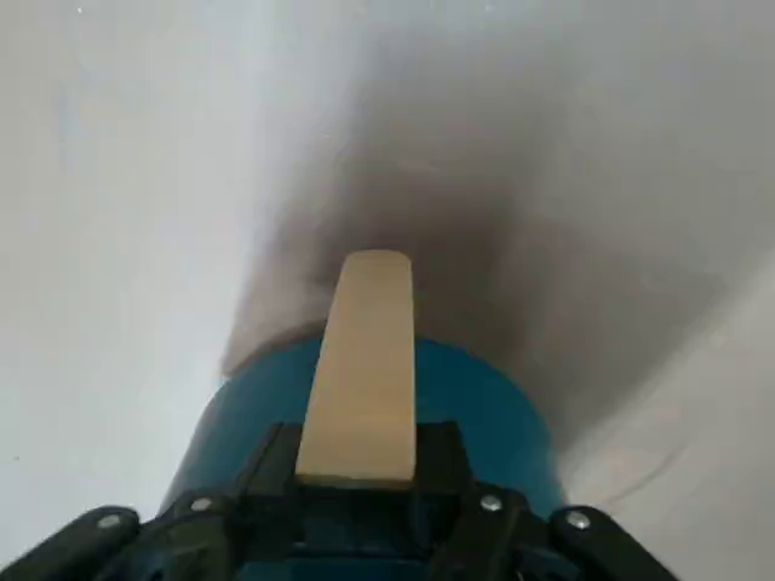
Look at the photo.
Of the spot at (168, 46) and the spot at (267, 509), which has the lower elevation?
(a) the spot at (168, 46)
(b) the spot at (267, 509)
a
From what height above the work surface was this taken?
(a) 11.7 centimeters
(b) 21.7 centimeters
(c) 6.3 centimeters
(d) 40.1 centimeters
b
